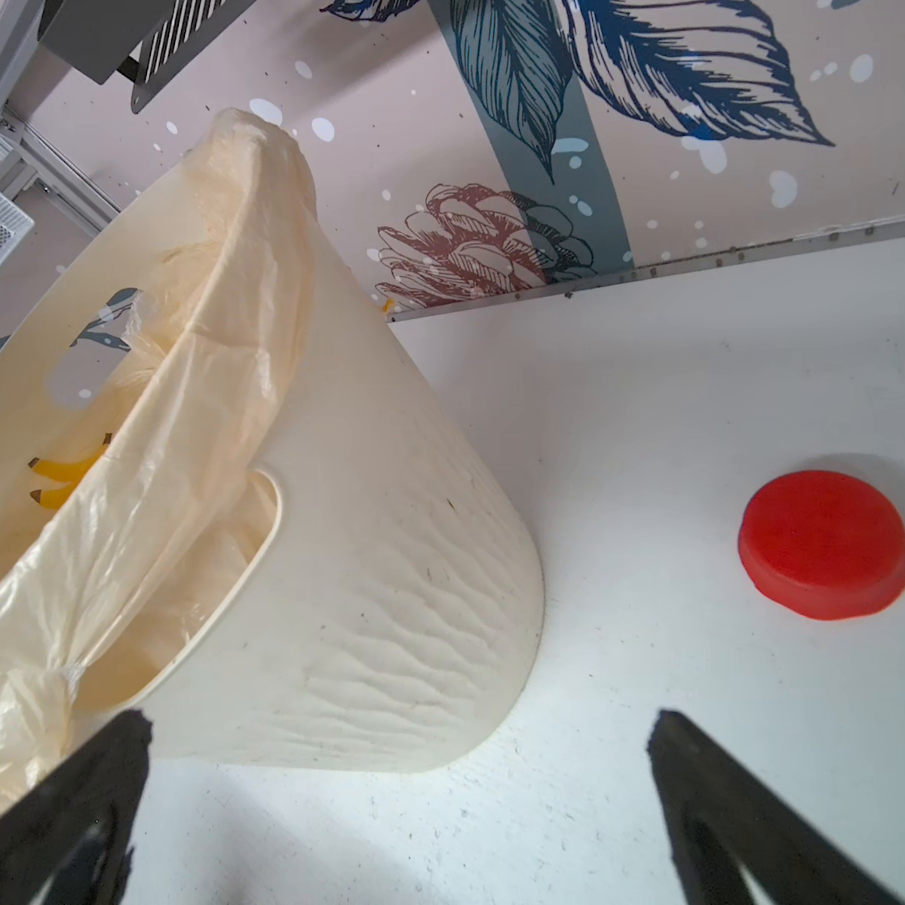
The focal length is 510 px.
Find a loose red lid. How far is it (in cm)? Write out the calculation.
Position in the image: (826, 544)
Opposite edges: (804, 616), (850, 476)
Span in pixels = sqrt((850 - 804)^2 + (616 - 476)^2) = 147 px
Real span: about 7.2 cm
Depth = focal length * real span / span in pixels = 510 * 7.2 / 147 = 25.0 cm
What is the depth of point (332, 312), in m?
0.182
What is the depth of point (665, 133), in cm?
38.3
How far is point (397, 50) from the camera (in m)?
0.409
